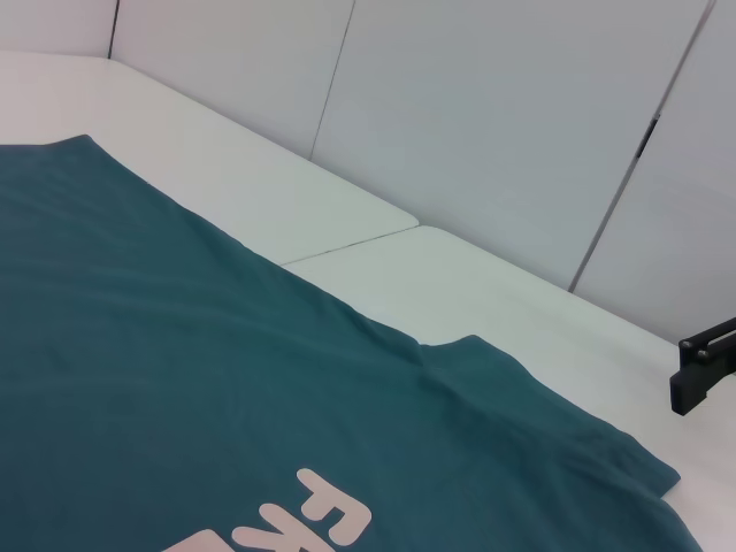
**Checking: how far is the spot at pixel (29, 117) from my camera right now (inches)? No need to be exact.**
Roughly 30in

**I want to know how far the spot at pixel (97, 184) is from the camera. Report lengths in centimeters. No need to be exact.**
Roughly 65cm

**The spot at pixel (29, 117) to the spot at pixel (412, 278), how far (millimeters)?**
Roughly 444mm

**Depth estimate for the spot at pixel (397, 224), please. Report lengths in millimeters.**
Roughly 831mm

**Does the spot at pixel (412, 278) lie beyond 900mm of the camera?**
No

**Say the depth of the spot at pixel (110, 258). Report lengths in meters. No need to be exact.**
Roughly 0.53m

